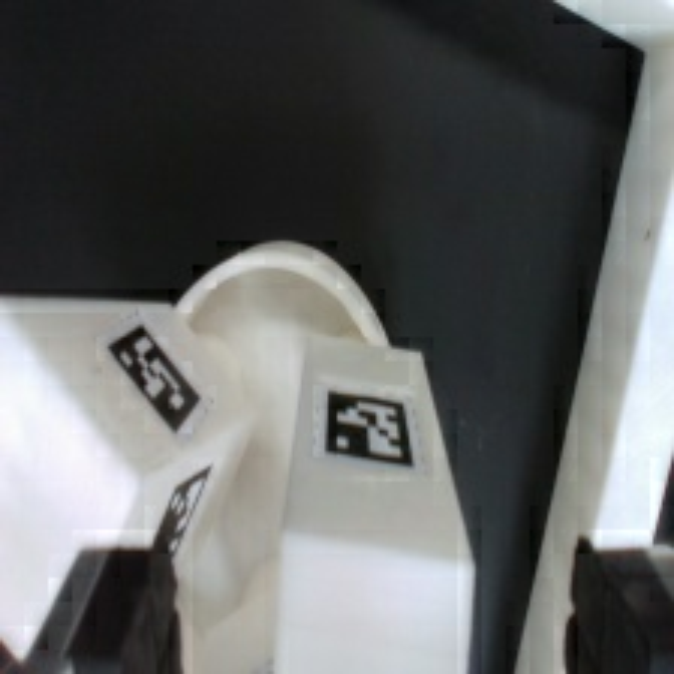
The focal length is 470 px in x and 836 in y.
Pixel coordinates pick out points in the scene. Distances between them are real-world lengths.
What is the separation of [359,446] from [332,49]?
0.334 ft

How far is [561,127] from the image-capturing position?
17.9cm

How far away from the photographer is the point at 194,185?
180 millimetres

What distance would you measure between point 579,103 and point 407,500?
0.428 feet

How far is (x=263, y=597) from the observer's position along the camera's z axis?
16.8cm

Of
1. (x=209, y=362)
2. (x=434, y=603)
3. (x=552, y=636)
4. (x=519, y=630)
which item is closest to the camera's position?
(x=434, y=603)

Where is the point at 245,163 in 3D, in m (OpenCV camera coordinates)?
(-0.037, -0.036, 0.180)

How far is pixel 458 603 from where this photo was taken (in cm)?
8.4

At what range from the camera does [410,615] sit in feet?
0.28

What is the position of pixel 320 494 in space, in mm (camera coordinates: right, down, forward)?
(-4, 18, 93)

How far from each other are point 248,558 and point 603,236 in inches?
6.00

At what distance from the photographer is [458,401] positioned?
0.19 meters

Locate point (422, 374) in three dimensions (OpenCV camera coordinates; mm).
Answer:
(23, 7, 132)

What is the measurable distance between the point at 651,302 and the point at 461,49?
0.08m

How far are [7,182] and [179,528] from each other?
0.11 meters

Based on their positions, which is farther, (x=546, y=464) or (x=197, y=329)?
(x=546, y=464)

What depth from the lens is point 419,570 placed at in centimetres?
8.4

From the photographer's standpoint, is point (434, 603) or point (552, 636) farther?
point (552, 636)

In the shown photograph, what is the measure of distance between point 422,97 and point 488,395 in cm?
7.0

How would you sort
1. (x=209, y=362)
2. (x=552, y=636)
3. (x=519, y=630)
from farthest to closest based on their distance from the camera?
(x=519, y=630) > (x=552, y=636) > (x=209, y=362)

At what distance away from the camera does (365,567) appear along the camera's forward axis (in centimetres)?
8.4

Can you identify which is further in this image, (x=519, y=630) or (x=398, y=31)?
(x=519, y=630)

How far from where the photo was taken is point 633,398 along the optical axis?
156 millimetres
